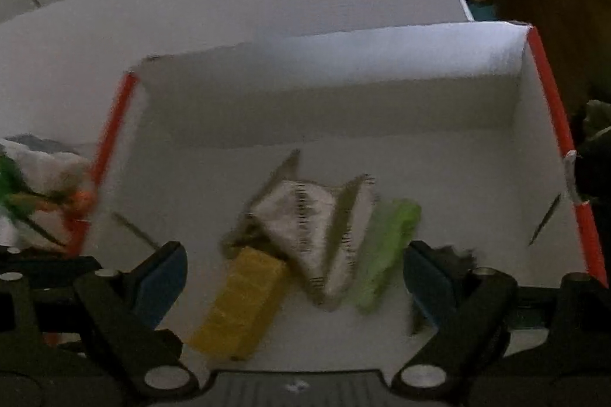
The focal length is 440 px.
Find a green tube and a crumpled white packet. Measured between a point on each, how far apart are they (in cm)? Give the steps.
Green tube: at (382, 252), depth ≈ 27.3 cm
Crumpled white packet: at (317, 229), depth ≈ 27.5 cm
Offset across the image ≈ 4.5 cm
Depth offset = 27.5 − 27.3 = 0.2 cm
Distance = √(offset across the image² + depth offset²) = √(4.5² + 0.2²) = 4.5 cm
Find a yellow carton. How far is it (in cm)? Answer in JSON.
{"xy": [241, 301], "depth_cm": 26.0}
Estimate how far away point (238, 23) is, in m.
0.453
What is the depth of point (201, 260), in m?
0.310
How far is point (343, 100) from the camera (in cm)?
29.9
